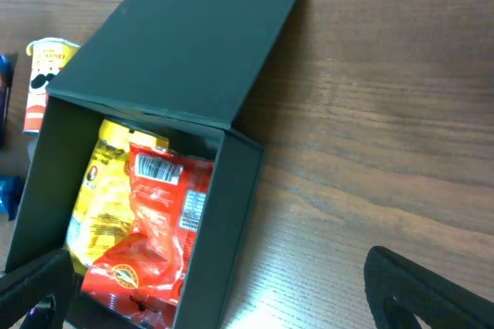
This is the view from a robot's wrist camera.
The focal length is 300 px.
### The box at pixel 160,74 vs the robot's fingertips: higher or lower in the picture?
Higher.

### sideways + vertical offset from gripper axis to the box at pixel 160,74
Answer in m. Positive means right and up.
(-0.045, 0.034)

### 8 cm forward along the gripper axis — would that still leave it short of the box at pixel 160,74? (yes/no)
Yes.

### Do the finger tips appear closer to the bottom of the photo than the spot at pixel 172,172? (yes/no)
Yes.

